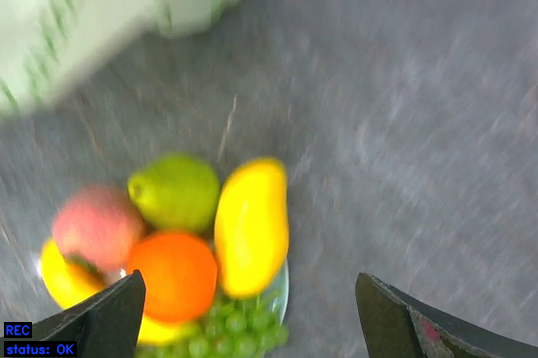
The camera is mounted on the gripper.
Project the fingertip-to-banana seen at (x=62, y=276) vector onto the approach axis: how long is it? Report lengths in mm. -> approximately 98mm
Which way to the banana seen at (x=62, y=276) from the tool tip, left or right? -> left
